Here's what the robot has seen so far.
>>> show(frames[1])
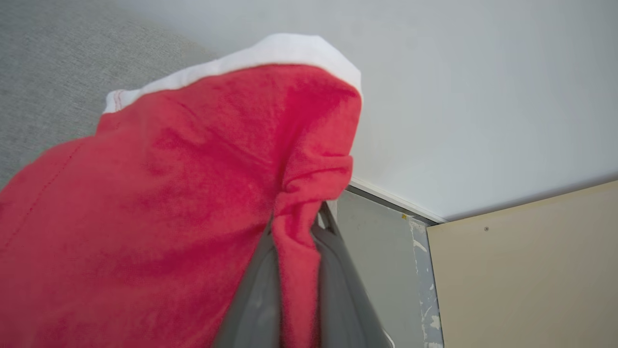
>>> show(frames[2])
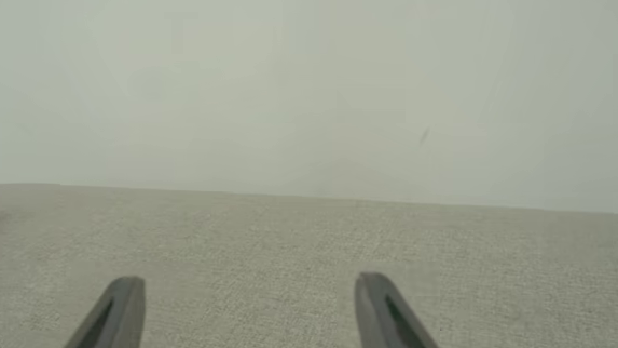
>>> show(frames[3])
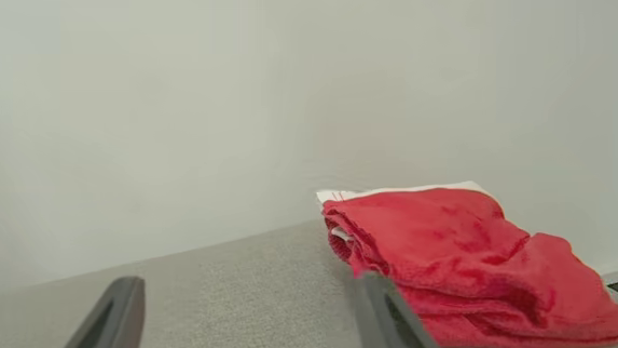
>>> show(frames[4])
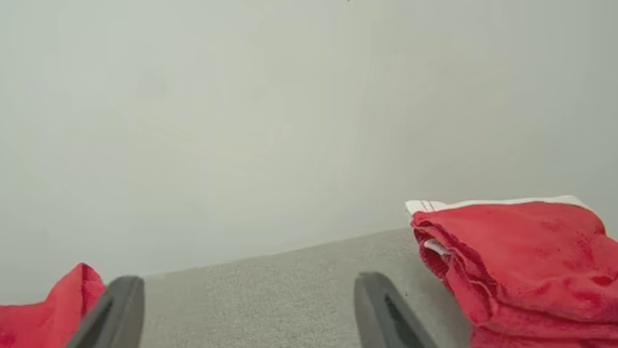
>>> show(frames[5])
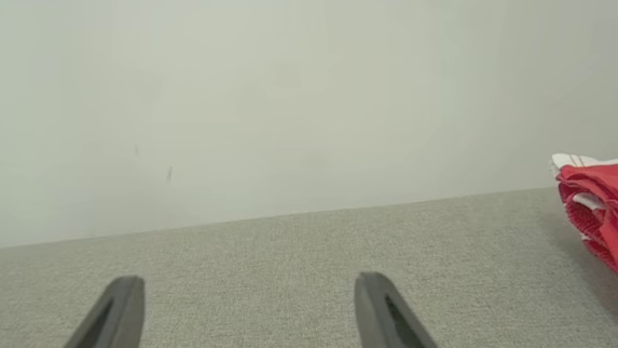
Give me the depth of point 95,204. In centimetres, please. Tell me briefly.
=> That's 64.3 cm.
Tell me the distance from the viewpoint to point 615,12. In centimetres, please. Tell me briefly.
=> That's 58.9 cm.
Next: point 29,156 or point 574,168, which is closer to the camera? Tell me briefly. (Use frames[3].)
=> Closer: point 29,156
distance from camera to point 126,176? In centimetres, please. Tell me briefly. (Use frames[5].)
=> I'd say 63.1 cm.
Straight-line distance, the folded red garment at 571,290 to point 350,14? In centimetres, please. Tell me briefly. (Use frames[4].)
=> Around 39.7 cm, point to point.
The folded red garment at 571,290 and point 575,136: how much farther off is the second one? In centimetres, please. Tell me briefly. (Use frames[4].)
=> Estimated 40.7 cm.
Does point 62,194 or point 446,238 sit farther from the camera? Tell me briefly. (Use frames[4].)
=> Point 62,194, I'd say.
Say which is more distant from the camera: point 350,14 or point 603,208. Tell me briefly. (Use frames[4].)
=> The farther one is point 603,208.
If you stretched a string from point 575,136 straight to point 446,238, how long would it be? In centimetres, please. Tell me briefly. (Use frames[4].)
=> Around 44.4 cm.
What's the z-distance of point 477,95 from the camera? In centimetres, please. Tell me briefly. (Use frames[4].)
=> About 64.2 cm from the camera.
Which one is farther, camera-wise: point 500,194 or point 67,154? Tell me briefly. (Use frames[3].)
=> I'd go with point 500,194.
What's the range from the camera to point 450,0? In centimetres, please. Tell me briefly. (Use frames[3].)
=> Maybe 65.2 cm.
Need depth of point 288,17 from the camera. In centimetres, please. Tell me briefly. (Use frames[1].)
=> 34.3 cm or so.
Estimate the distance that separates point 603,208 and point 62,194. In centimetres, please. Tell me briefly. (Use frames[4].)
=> Estimated: 67.6 cm.
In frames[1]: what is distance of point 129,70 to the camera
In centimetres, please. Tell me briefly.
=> Roughly 18.7 cm.
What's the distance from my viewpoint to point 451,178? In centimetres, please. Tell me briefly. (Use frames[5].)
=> Its depth is about 64.6 cm.
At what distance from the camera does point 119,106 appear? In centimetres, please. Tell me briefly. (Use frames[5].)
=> Around 60.3 cm.
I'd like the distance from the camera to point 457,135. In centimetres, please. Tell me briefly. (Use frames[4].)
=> Its depth is about 65.0 cm.
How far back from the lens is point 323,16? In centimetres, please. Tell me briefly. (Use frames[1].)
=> Approximately 33.2 cm.
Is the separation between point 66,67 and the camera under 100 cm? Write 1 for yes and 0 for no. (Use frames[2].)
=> 1
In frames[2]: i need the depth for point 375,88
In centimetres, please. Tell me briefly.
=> 56.9 cm or so.
